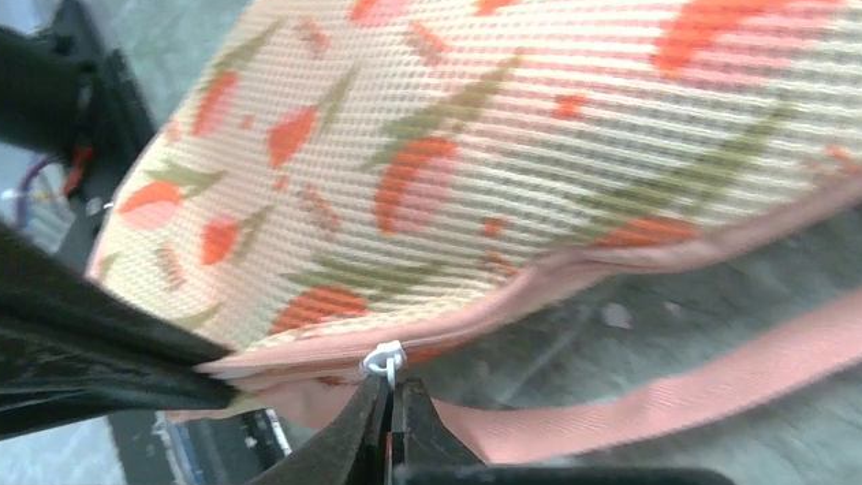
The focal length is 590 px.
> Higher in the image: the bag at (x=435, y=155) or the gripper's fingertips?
The bag at (x=435, y=155).
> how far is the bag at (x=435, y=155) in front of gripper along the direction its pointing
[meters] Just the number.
0.043
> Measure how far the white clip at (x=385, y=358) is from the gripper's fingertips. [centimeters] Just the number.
1.1
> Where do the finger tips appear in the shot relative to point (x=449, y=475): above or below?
Above.
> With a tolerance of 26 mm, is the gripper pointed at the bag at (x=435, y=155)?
No.
